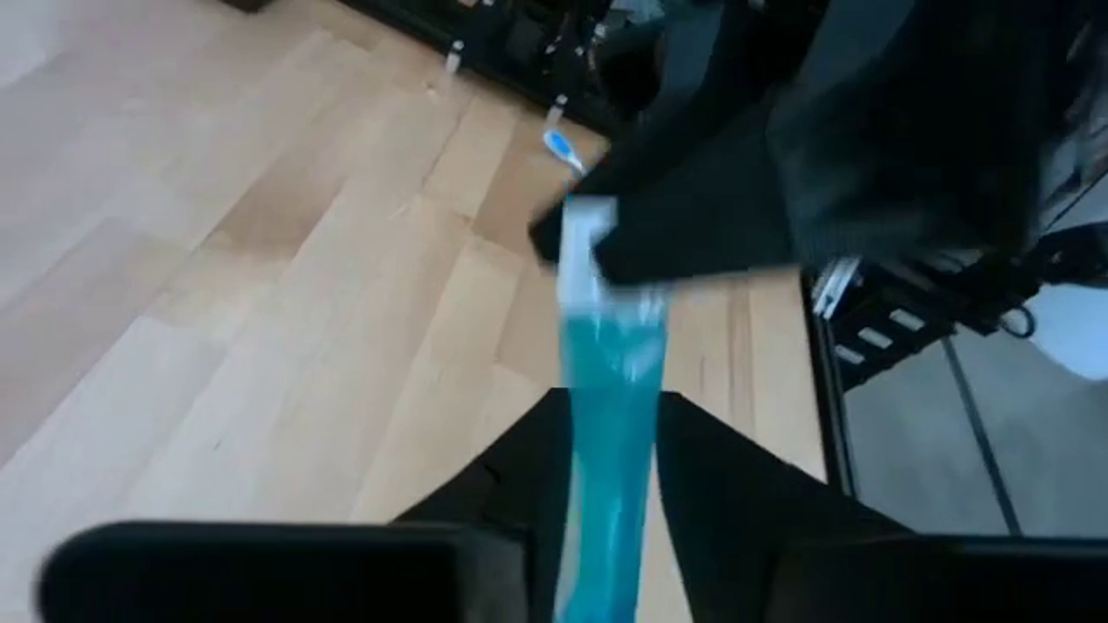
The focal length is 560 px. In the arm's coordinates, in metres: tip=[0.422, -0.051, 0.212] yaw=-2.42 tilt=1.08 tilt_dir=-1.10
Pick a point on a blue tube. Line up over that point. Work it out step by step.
Blue tube: at (605, 431)
Where the gripper would land: (611, 414)
Error right in the image ≈ 0.000 m
Error up in the image ≈ -0.003 m
Image right, in the arm's axes = (cos(yaw), sin(yaw)) = (cos(-2.42), sin(-2.42)) = (-0.751, -0.661)
Image up, in the arm's axes = (-sin(yaw), cos(yaw)) = (0.661, -0.751)
Move = error right * image right + error up * image up = 0.000 * (-0.751, -0.661) + (-0.003) * (0.661, -0.751) = (-0.002, 0.002) m
New position = tip + move = (0.422, -0.051) + (-0.002, 0.002) = (0.420, -0.049) m
Distance to move = sqrt((-0.002)^2 + 0.002^2) = 0.003 m
Lined up already (within 0.02 m)? 0.003 < 0.02, so yes
